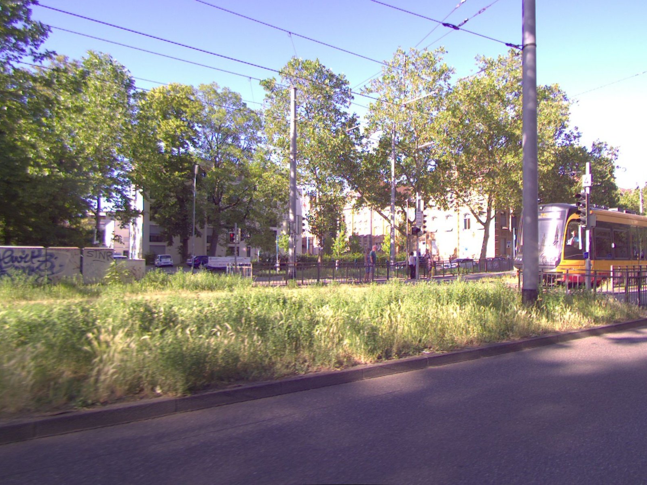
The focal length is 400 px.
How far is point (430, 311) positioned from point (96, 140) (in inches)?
762

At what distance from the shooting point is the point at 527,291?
856 cm

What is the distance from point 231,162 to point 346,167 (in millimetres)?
24624

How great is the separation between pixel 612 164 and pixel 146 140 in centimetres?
4680

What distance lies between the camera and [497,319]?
21.5 ft

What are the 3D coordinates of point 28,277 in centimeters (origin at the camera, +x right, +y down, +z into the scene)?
(-830, 95, 1179)

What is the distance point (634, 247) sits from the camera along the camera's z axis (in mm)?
18024

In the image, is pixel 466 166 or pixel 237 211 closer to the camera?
pixel 466 166

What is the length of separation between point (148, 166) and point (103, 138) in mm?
2289

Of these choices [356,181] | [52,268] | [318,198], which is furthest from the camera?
[356,181]

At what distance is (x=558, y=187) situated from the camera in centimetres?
4959

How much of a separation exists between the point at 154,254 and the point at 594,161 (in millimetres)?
56643

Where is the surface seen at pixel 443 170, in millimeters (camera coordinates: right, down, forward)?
(13671, -7910, 44619)

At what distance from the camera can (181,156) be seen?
181 feet

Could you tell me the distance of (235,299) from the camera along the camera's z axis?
218 inches

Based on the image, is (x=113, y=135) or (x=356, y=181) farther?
(x=356, y=181)

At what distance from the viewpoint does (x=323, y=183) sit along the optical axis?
2978 cm

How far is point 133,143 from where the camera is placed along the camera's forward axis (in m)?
21.2

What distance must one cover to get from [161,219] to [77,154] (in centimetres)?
3192

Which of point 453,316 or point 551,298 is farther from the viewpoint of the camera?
point 551,298

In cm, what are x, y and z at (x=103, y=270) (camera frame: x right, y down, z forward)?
(-681, 84, 1285)

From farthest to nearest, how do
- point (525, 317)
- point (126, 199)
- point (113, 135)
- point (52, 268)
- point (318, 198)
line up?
point (318, 198), point (126, 199), point (113, 135), point (52, 268), point (525, 317)

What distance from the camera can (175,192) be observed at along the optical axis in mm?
55151
